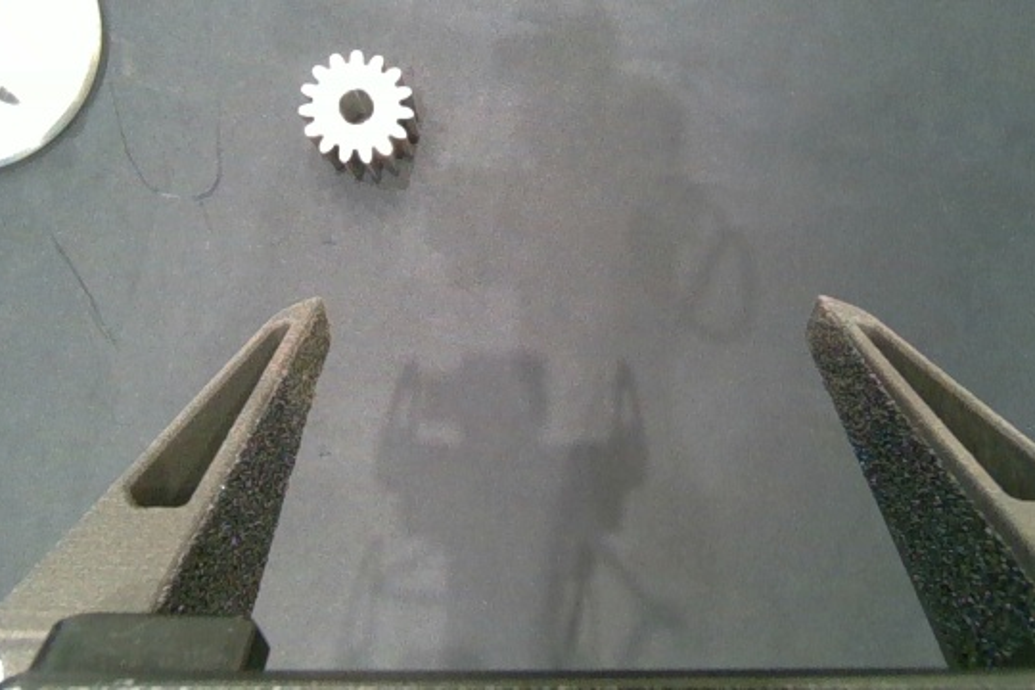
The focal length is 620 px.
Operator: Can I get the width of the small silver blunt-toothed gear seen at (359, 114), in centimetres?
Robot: 4.5 centimetres
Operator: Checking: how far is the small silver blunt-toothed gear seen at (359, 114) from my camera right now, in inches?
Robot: 11.5 inches
